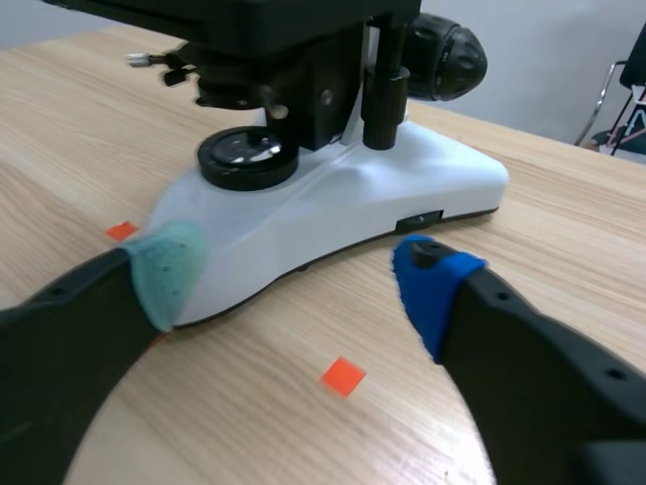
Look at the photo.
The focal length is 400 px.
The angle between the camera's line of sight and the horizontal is 42°.
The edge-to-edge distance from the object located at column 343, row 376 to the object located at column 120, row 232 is 19.6 cm.
